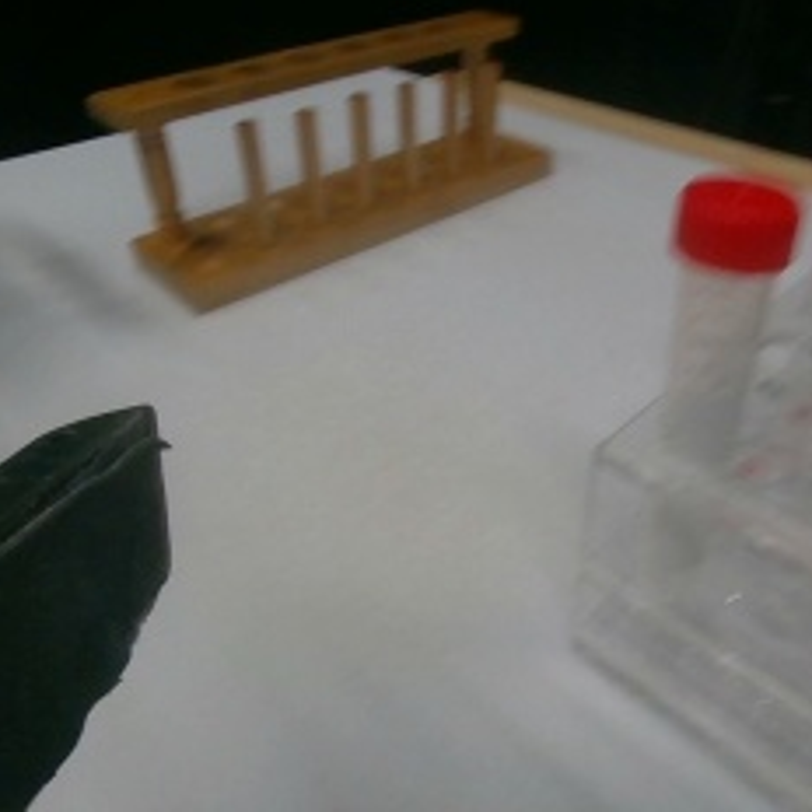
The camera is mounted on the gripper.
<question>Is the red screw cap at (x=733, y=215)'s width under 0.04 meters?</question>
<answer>Yes.</answer>
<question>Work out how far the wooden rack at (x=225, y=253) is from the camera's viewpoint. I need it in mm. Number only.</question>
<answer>360</answer>
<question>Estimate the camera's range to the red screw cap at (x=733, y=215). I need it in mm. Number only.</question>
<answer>124</answer>
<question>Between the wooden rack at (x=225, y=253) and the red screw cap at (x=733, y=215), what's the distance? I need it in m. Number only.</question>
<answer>0.285</answer>
